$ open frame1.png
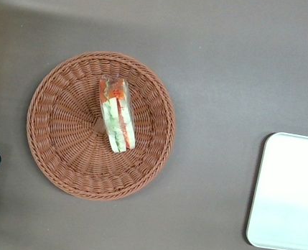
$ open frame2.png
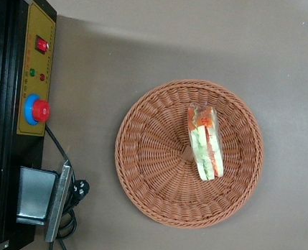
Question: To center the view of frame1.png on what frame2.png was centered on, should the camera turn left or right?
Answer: left

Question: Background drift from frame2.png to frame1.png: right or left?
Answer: left

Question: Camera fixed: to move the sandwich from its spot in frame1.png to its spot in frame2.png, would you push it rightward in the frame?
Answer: yes

